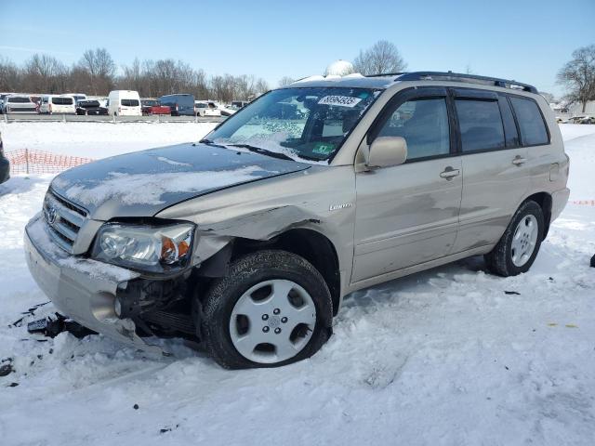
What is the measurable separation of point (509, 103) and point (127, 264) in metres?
3.70

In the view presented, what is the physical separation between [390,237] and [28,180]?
8.24m

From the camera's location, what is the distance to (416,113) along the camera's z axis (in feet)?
11.7

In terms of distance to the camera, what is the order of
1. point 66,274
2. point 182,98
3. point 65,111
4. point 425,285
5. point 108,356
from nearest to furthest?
point 66,274 → point 108,356 → point 425,285 → point 65,111 → point 182,98

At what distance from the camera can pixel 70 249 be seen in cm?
261

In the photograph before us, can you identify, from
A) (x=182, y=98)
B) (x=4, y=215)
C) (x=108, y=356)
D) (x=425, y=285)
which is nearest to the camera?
(x=108, y=356)

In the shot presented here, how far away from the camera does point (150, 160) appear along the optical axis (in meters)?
3.29

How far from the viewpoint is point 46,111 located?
34594 mm

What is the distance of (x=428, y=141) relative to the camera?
11.9ft

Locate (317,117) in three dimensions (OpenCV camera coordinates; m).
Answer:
(0.15, -0.77, 3.51)

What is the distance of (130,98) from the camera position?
35094mm

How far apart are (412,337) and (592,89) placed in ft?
286

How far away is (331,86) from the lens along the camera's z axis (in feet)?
12.3

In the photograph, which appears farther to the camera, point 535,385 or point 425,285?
point 425,285

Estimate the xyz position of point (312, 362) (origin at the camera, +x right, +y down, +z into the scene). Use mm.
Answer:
(96, 873, 2986)

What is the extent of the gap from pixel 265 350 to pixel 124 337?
2.85ft

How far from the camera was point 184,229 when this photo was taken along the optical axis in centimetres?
247

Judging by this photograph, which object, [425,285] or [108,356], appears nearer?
[108,356]

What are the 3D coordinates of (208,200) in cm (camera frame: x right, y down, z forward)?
(-47, -12, 255)

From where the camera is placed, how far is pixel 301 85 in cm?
408

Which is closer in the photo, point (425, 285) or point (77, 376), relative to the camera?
point (77, 376)

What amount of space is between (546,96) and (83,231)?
4.90 meters

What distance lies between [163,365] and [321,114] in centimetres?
203
